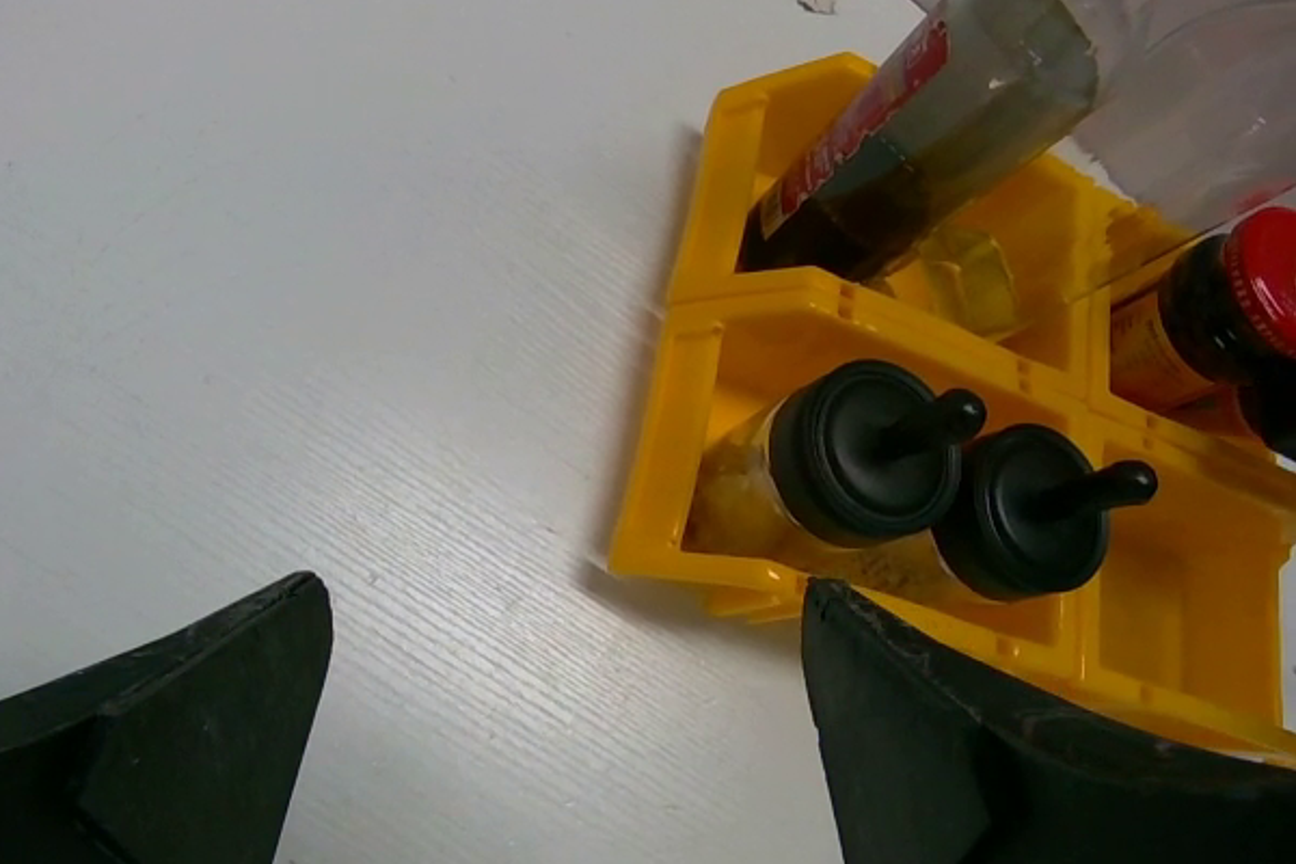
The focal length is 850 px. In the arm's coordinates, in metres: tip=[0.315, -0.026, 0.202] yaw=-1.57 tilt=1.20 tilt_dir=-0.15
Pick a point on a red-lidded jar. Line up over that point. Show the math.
Red-lidded jar: at (1221, 316)
Where the gripper would land: (400, 675)
Error right in the image ≈ 0.296 m
Error up in the image ≈ 0.142 m
Image right, in the arm's axes = (cos(yaw), sin(yaw)) = (cos(-1.57), sin(-1.57)) = (0.001, -1.000)
Image up, in the arm's axes = (-sin(yaw), cos(yaw)) = (1.000, 0.001)
Move = error right × image right + error up × image up = 0.296 × (0.001, -1.000) + 0.142 × (1.000, 0.001) = (0.142, -0.296) m
Target = tip + move = (0.315, -0.026) + (0.142, -0.296) = (0.457, -0.322) m
Length of the move = √(0.142² + (-0.296)²) = 0.328 m
Lined up before moving (within 0.02 m)? 0.328 ≥ 0.02, so no
